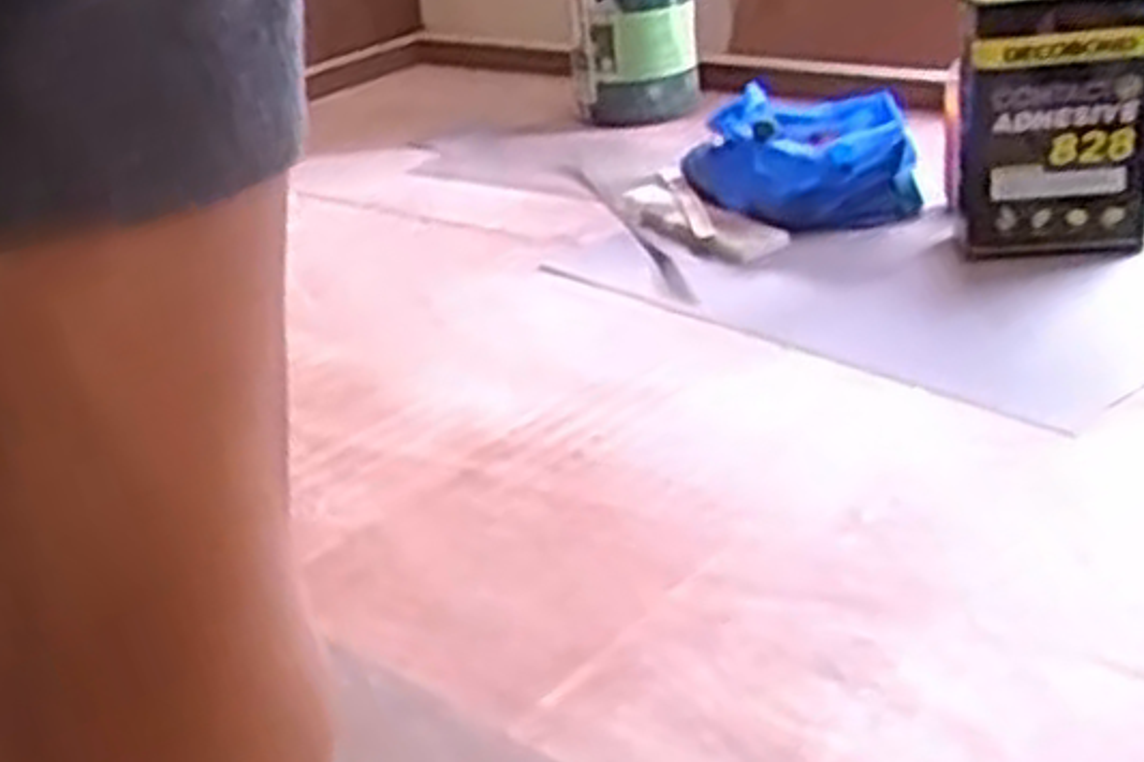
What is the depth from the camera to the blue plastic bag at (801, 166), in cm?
162.1
